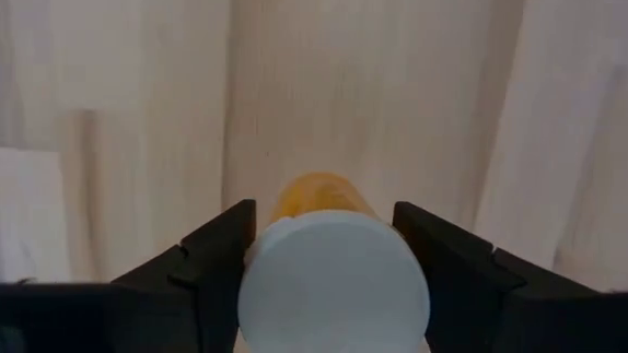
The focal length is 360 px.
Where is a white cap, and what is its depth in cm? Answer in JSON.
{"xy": [335, 292], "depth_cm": 8.2}
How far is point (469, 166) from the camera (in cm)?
18.3
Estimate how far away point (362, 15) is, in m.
0.167
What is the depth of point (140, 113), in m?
0.185
